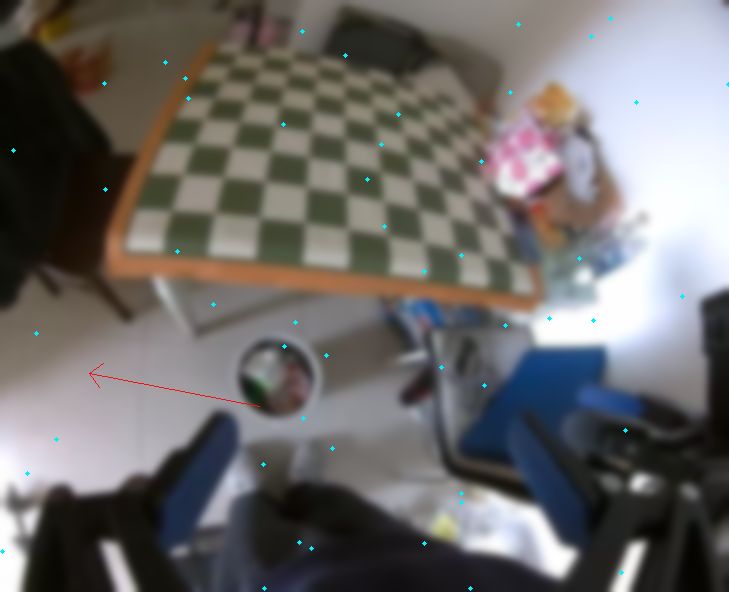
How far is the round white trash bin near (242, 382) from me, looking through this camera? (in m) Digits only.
0.842

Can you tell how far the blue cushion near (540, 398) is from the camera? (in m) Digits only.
0.762

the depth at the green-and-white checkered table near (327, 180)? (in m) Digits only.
0.577

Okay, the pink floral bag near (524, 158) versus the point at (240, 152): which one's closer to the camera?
point at (240, 152)

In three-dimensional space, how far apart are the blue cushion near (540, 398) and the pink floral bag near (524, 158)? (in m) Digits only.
0.631

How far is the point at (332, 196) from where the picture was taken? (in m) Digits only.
0.567

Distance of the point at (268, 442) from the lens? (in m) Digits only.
1.009

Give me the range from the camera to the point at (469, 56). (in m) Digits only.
1.194

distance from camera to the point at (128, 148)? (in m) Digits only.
1.176

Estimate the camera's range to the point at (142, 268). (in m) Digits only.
0.430

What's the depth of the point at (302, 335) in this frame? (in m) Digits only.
1.202

